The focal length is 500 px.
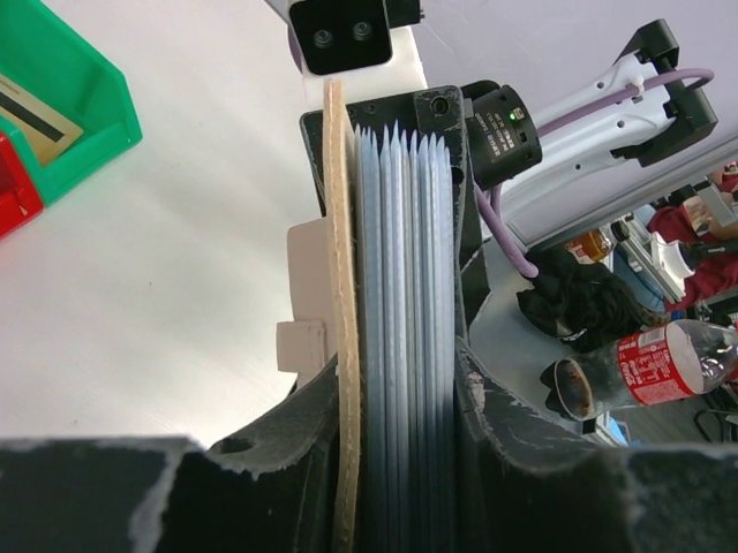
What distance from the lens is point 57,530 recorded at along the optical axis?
0.106 feet

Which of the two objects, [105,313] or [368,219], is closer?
[368,219]

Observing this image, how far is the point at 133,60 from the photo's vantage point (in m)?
0.567

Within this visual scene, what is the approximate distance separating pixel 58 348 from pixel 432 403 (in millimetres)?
413

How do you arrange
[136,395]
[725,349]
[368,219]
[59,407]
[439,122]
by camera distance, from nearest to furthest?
[368,219], [439,122], [59,407], [136,395], [725,349]

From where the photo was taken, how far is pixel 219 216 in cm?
55.9

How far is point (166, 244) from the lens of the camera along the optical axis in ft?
1.666

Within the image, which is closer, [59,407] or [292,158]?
[59,407]

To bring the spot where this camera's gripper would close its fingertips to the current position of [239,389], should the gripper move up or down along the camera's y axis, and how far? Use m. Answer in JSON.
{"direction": "down", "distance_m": 0.091}

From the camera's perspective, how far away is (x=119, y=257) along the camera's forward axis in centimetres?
47.4

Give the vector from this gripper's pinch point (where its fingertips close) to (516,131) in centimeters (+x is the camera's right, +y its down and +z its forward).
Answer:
(7.9, -10.8, 15.0)

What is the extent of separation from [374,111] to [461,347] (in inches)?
5.68

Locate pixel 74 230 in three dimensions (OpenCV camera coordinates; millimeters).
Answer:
(-257, -40, 458)

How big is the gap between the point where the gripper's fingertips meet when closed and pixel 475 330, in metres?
0.638

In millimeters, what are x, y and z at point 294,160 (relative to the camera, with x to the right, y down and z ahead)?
(-96, -152, 664)

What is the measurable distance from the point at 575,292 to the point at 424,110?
75.7 centimetres

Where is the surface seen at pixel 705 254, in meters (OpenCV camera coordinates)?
(0.985, -0.066, 1.374)

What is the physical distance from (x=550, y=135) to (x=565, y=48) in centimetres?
43.2

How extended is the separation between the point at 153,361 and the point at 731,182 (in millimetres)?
1042

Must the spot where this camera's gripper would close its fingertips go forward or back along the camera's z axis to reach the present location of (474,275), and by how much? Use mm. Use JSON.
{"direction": "forward", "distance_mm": 89}

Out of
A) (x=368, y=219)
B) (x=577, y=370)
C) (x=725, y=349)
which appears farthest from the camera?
(x=577, y=370)

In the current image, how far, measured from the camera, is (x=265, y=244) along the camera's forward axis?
583 mm

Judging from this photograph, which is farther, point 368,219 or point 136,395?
point 136,395

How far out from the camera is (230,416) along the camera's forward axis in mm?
479

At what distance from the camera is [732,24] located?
628mm

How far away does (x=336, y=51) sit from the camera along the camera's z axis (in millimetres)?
229

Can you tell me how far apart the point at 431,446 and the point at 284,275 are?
499 millimetres
